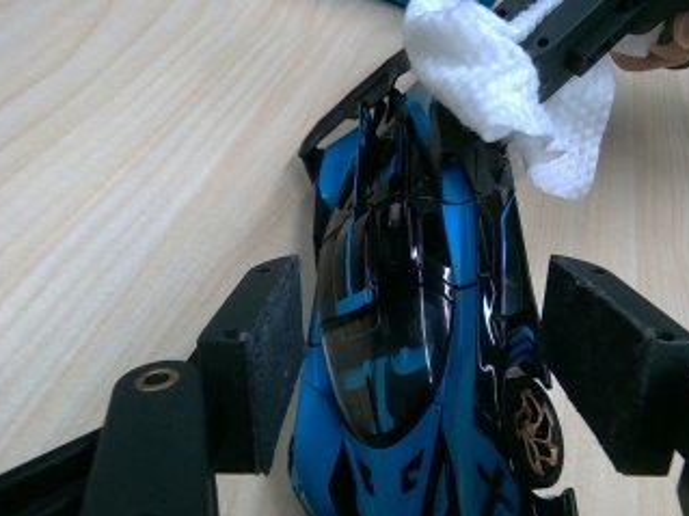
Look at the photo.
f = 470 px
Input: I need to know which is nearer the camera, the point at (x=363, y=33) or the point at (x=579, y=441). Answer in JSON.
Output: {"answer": "point at (x=579, y=441)"}
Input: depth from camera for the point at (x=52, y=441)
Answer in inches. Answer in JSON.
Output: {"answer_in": 5}
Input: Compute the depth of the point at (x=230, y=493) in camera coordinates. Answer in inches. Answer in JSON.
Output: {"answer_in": 5}
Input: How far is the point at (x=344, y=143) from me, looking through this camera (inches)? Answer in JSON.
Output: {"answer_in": 6}
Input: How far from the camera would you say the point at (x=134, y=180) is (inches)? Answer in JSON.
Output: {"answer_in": 7}
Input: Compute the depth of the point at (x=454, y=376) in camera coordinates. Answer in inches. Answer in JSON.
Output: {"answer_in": 3}
